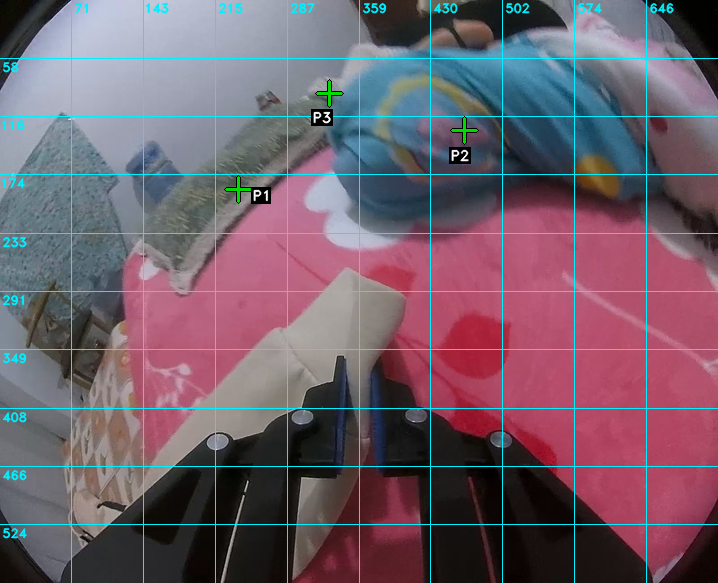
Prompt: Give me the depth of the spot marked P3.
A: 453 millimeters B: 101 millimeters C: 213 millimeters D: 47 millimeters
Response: A

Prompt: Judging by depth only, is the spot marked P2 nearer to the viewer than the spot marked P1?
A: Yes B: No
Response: A

